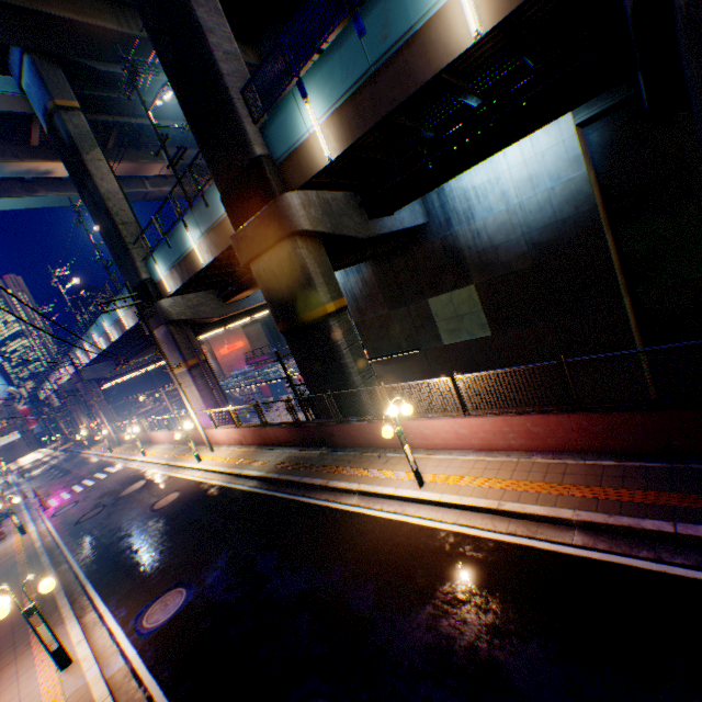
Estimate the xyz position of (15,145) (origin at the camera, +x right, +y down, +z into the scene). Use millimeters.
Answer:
(-24598, -15097, 25766)

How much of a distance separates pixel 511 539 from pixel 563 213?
14541 mm

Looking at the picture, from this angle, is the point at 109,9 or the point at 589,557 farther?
the point at 109,9

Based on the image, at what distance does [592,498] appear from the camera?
6535 millimetres

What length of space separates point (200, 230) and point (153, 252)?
606cm

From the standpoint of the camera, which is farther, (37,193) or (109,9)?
(37,193)

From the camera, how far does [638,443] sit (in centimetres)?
698

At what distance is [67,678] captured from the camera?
24.8ft

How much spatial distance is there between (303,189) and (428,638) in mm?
13970

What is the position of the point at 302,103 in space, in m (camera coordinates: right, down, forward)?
(-1.57, -7.96, 11.29)

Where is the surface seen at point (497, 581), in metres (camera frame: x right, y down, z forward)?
(2.49, 3.93, 5.97)

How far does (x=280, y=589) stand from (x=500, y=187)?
18.0 m

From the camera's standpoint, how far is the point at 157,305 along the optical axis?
72.4 ft

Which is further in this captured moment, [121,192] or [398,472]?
[121,192]

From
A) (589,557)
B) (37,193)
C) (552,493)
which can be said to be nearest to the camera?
(589,557)

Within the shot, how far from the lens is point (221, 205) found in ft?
51.5

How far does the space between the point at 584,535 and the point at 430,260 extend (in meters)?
16.3

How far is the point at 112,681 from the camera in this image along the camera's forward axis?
723 cm

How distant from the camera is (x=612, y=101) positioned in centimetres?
1330

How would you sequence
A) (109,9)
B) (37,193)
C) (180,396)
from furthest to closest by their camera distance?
(180,396) → (37,193) → (109,9)

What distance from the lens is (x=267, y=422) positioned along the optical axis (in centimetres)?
1611

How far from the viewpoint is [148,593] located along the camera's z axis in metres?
9.66

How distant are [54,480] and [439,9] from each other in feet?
140
